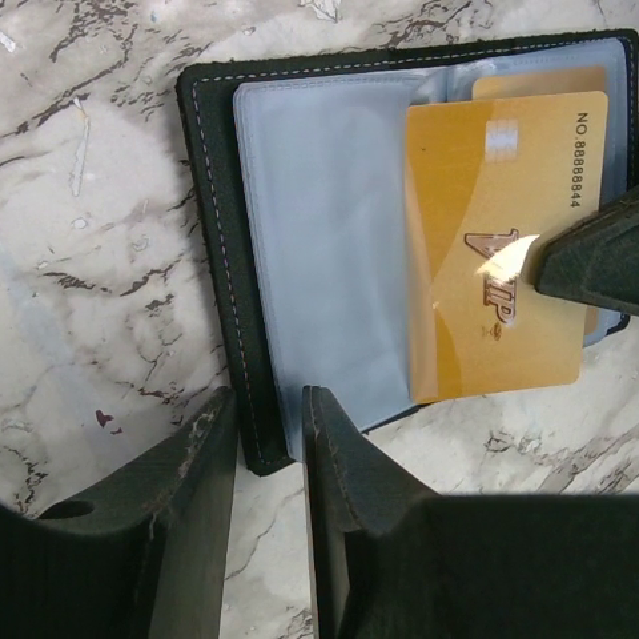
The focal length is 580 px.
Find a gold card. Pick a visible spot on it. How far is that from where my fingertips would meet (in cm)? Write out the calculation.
Where the fingertips would meet: at (273, 399), depth ≈ 14.9 cm
Gold card: at (505, 153), depth ≈ 15.6 cm
Forward = object depth - fingertip depth = 15.6 - 14.9 = 0.7 cm
Right of the fingertips ≈ 6.3 cm
Down from the fingertips ≈ -6.6 cm
Distance = sqrt(forward^2 + right^2 + down^2) = sqrt(0.7^2 + 6.3^2 + (-6.6)^2) = 9.2 cm
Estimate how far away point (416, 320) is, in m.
0.166
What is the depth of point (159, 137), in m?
0.130
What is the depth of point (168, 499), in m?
0.077
